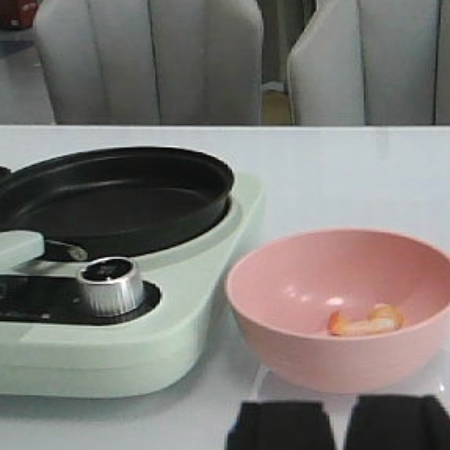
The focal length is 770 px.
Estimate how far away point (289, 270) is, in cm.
47.3
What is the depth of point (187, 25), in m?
1.73
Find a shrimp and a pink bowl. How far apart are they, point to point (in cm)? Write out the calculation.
Shrimp: pixel (383, 319), depth ~ 45.0 cm
Pink bowl: pixel (286, 287), depth ~ 47.0 cm
Difference across the image ~ 6.0 cm
Depth difference = 47.0 - 45.0 = 2.0 cm
Straight-line distance = sqrt(difference across the image**2 + depth difference**2) = sqrt(6.0**2 + 2.0**2) = 6.3 cm
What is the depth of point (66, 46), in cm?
165.5
